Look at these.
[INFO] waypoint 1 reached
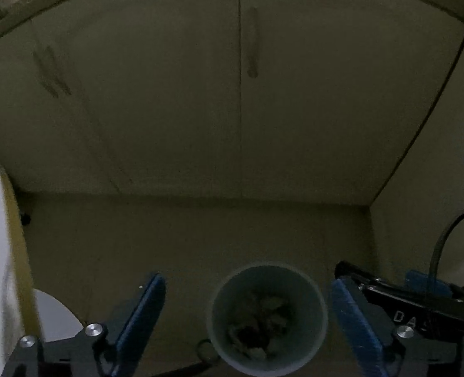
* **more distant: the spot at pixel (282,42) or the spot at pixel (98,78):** spot at pixel (98,78)
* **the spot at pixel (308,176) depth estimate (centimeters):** 58
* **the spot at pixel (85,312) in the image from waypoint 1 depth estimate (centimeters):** 63
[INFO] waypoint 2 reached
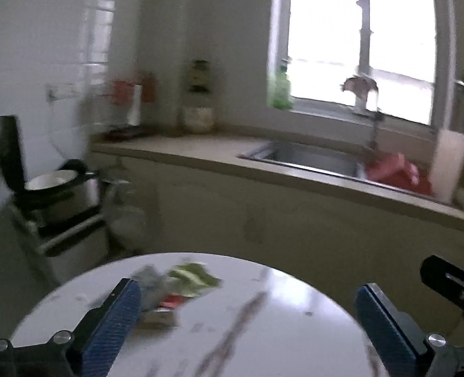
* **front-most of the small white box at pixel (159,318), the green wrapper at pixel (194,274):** small white box
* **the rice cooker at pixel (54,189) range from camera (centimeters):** 78
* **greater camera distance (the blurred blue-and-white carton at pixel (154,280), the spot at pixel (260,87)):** spot at pixel (260,87)
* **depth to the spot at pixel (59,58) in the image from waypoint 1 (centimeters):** 36
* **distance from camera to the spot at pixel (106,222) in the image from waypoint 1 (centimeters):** 79
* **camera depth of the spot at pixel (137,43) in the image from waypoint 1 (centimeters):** 35
